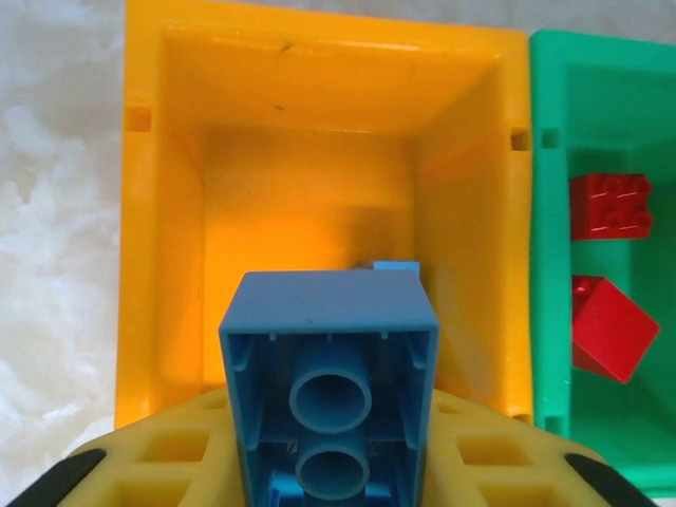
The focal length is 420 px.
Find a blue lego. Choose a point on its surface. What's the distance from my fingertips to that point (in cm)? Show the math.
Where the fingertips would meet: at (334, 408), depth: about 9.4 cm
Blue lego: at (330, 351), depth: about 6.3 cm
Ahead = object depth - fingertip depth = 6.3 - 9.4 = -3.1 cm
Right of the fingertips: about -0.1 cm
Down from the fingertips: about -2.0 cm
Straight-line distance = sqrt(ahead^2 + right^2 + down^2) = sqrt((-3.1)^2 + (-0.1)^2 + (-2.0)^2) = 3.7 cm
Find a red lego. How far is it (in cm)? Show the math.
Position in the image: (608, 203)
Edge pixels: (609, 174), (611, 238)
Apparent size = sqrt((611 - 609)^2 + (238 - 174)^2) = 64 px
True size: about 3.1 cm
Depth = focal length * true size / apparent size = 420 * 3.1 / 64 = 20.3 cm
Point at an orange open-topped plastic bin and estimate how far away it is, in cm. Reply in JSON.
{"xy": [297, 139], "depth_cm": 19.2}
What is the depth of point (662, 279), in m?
0.20
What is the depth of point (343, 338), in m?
0.07
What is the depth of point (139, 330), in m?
0.11
